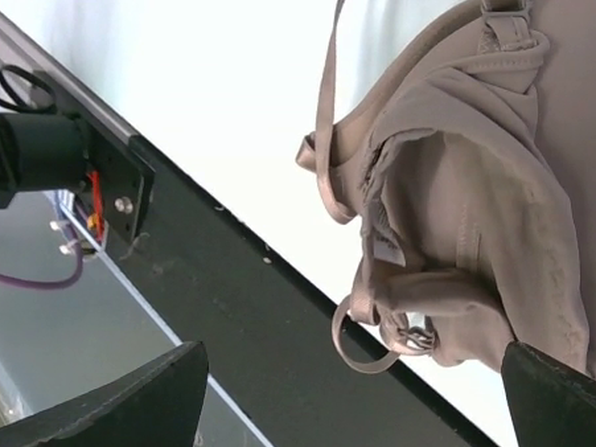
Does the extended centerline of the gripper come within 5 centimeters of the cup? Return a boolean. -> False
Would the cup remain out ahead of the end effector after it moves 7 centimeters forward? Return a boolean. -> False
